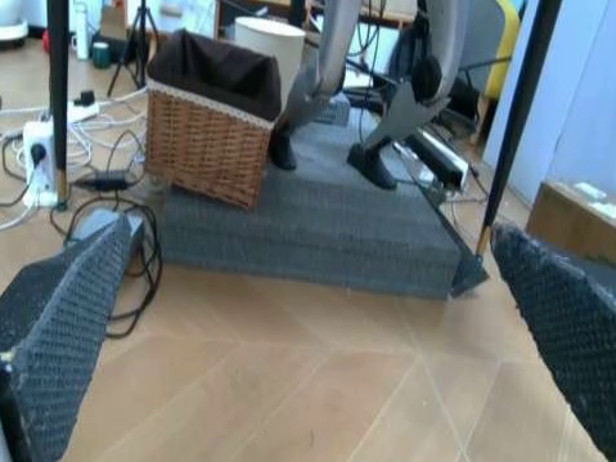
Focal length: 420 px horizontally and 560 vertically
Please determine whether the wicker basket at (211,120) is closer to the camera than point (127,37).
yep
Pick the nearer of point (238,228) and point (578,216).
point (238,228)
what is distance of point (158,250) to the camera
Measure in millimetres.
1043 millimetres
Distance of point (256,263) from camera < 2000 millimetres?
yep
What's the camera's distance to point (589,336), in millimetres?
94 millimetres
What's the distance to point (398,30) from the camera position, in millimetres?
2497 millimetres
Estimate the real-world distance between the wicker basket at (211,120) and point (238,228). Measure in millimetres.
206 millimetres
